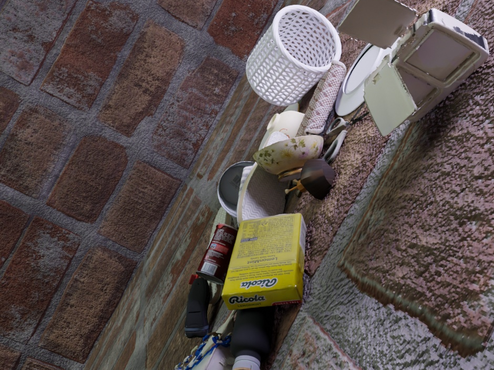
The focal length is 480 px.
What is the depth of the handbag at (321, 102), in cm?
105.0
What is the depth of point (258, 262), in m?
0.77
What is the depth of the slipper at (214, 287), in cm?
118.6
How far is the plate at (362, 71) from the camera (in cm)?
96.7
